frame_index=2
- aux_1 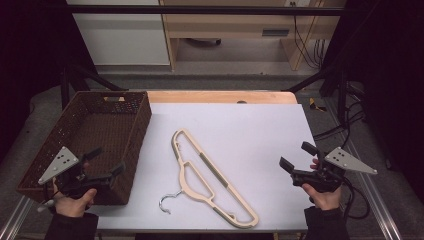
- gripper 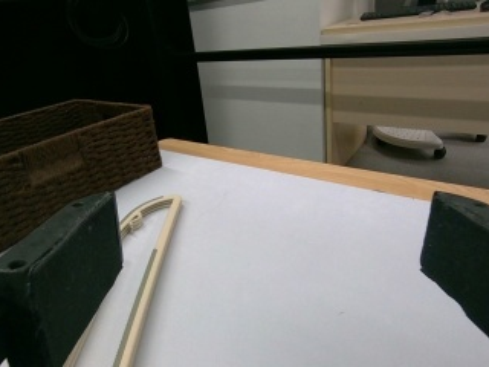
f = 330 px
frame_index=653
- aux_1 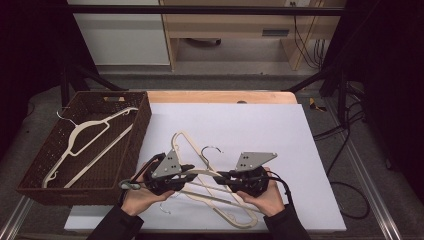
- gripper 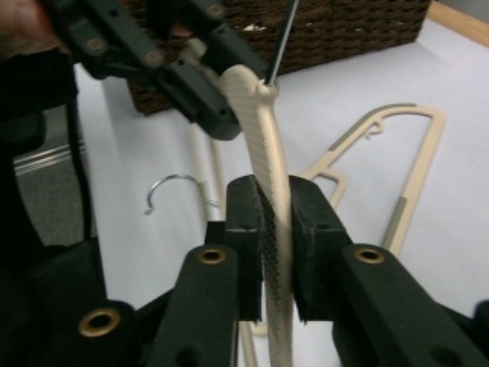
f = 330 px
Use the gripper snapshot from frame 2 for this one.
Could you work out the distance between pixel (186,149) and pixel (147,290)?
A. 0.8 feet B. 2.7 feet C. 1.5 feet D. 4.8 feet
C
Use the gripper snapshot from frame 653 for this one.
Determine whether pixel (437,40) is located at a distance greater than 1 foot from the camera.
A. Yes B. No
A
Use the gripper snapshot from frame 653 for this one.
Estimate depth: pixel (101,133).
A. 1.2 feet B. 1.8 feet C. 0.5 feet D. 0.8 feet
A
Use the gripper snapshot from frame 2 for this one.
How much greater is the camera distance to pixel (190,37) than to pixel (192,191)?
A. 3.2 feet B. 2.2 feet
A
